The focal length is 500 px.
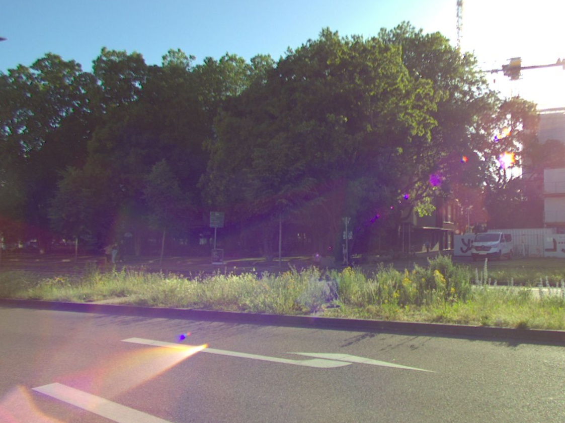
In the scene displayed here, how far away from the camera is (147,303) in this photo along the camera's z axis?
36.3 ft

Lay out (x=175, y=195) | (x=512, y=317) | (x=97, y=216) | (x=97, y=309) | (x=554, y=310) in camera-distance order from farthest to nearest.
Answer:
1. (x=97, y=216)
2. (x=175, y=195)
3. (x=97, y=309)
4. (x=554, y=310)
5. (x=512, y=317)

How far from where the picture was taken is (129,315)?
34.0 ft

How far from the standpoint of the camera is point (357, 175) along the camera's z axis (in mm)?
38935

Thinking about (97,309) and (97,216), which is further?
(97,216)

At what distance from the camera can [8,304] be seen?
514 inches

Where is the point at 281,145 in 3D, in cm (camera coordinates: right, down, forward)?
(6, -377, 2995)

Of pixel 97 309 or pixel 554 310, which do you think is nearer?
pixel 554 310

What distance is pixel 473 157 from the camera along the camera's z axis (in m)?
46.3

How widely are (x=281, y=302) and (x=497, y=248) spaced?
2613cm

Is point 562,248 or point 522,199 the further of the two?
point 522,199

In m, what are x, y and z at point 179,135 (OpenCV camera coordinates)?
(-8.69, -6.37, 45.05)

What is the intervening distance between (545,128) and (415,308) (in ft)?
244

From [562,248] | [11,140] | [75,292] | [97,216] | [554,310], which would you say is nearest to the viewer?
[554,310]

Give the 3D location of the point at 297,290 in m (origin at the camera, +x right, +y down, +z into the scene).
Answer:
(0.35, 1.68, 10.91)

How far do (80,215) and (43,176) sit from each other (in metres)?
13.9

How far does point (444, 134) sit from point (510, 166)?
14.5 meters

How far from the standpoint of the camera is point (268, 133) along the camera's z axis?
3235cm

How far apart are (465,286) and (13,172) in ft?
156

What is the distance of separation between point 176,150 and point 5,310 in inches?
1290

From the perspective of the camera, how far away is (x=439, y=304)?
341 inches

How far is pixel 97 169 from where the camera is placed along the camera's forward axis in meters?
44.6

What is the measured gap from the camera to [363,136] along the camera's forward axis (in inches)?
1168
